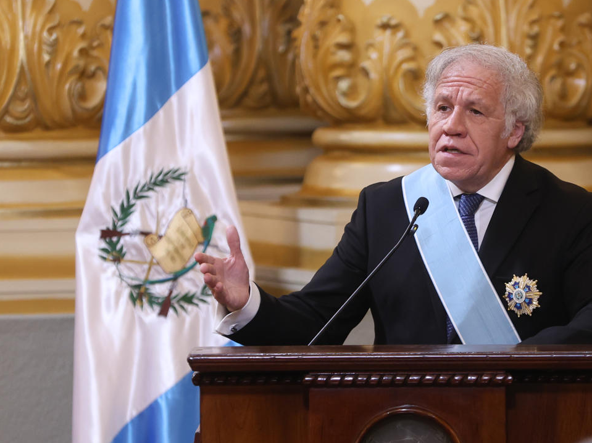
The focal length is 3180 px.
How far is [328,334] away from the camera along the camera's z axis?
7.12 metres

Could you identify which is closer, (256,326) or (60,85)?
(256,326)

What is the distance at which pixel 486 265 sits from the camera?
7.26 metres

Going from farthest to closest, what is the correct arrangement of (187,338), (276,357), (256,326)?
(187,338) → (256,326) → (276,357)

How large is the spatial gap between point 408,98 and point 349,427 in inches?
197

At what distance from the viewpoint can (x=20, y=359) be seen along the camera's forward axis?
33.6 ft

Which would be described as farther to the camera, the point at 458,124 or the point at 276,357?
the point at 458,124

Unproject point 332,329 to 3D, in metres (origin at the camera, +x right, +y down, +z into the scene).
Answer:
(0.08, 0.24, 7.19)

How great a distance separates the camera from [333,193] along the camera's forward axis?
35.4 feet

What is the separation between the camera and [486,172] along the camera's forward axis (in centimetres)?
743

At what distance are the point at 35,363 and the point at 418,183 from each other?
3.00m

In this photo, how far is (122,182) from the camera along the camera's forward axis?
971 centimetres

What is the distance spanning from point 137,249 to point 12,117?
117 centimetres

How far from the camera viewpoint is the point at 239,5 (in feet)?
39.5

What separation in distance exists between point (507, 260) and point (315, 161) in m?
3.89

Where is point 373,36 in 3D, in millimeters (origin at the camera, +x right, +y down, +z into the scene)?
(257, -615, 10540)

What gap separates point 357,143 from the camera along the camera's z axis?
10703mm

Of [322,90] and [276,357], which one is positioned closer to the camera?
[276,357]

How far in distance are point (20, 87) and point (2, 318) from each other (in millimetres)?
865

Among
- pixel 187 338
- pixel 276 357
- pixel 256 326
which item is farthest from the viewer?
pixel 187 338

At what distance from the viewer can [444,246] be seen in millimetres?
7216

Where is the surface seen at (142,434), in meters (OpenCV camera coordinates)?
(-0.46, 0.64, 9.53)

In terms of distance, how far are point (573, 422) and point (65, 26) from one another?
5276mm
